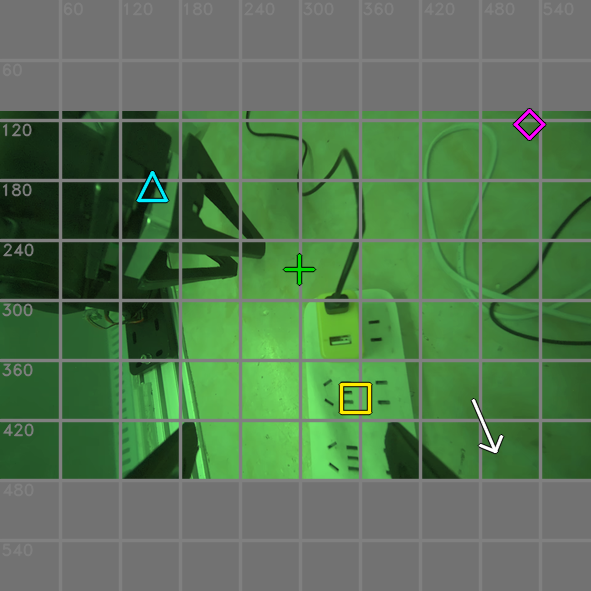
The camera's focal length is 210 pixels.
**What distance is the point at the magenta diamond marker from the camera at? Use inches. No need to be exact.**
Around 7 in

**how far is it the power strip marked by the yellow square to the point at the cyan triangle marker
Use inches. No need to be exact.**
Around 7 in

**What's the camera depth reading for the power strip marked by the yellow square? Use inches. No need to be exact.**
Around 6 in

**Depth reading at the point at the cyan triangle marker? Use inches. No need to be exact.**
Around 4 in

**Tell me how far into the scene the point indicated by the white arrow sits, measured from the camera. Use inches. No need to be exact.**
Around 6 in

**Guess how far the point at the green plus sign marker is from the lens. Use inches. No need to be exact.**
Around 9 in

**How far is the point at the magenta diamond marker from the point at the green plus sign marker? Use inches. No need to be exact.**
Around 9 in

